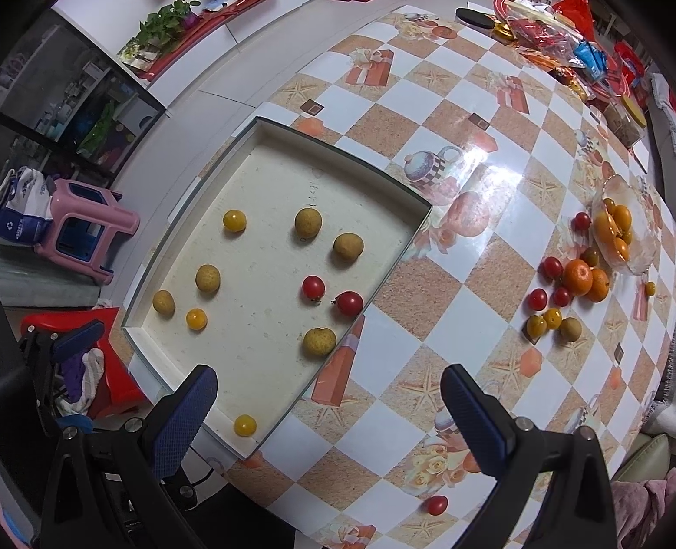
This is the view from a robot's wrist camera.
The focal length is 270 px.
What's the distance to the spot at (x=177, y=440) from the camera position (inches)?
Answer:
About 2.6 in from the camera.
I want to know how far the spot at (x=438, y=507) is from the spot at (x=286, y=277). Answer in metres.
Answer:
Looks like 0.286 m.
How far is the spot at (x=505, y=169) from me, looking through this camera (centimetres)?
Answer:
Looks like 24.2 cm.
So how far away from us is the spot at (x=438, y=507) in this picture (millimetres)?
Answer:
It's roughly 178 mm from the lens.
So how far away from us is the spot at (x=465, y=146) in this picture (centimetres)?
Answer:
It's about 25.2 cm away.
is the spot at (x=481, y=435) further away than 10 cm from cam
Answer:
nope
